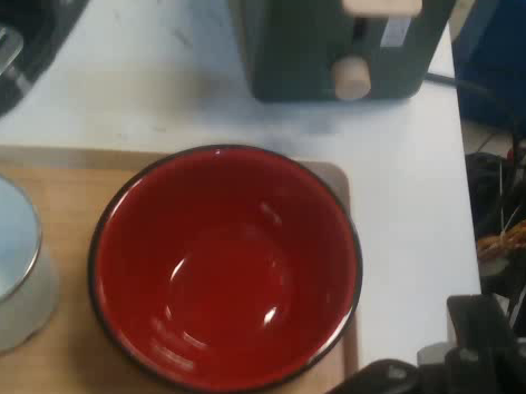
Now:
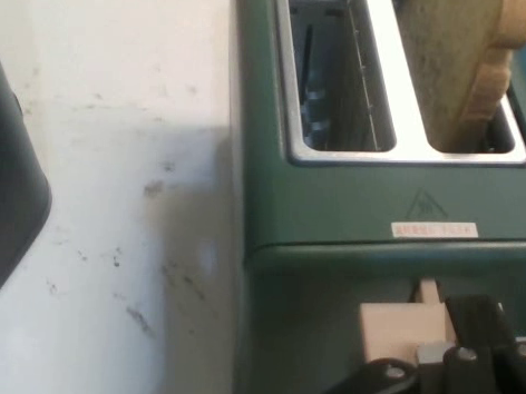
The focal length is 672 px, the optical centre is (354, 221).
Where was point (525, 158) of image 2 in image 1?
out of view
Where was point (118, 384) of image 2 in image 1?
[173, 75]
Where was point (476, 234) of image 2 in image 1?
out of view
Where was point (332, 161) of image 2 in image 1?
out of view
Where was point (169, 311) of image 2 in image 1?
[199, 33]
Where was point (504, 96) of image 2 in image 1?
out of view
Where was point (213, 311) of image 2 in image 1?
[229, 34]
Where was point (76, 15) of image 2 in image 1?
out of view
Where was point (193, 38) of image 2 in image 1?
out of view
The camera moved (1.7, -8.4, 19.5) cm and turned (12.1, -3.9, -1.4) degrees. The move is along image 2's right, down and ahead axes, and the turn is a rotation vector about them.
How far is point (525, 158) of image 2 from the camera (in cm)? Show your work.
Match in image 1: out of view, so can't triangulate
Estimated depth ≈ 25.8 cm
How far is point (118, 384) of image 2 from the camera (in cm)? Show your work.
Match in image 1: (173, 75)
Lens distortion: small
Without the rotation = (173, 75) rotated by (-12.1, 3.9, 1.4) degrees = (227, 217)
Shift in y = 217 - 384 = -167 px
Pixels from centre = 217 - 221 = -4 px
Depth = (focal length * move down - pixels from centre * move ahead) / shift = (672 * (-8.4) - (-4) * 19.5) / (-167) = (-5644.8 - (-78)) / (-167) = -5566.8 / (-167) = 33.3 cm
